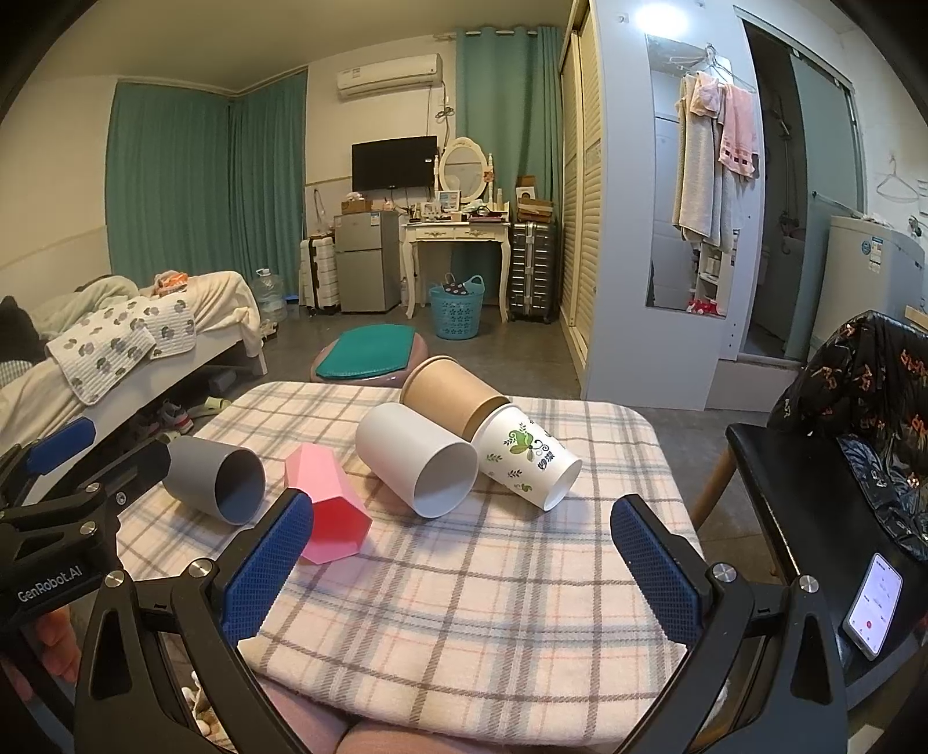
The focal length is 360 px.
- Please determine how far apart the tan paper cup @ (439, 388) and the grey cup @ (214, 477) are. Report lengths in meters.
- Around 0.226 m, point to point.
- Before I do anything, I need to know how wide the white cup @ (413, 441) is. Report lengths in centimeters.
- Best guess: 6.3 cm.
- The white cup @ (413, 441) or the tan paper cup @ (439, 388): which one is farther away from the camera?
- That's the tan paper cup.
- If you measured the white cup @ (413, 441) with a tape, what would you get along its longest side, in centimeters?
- I make the white cup @ (413, 441) about 11.4 cm.
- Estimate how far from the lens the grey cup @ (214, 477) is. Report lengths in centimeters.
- About 23.5 cm.
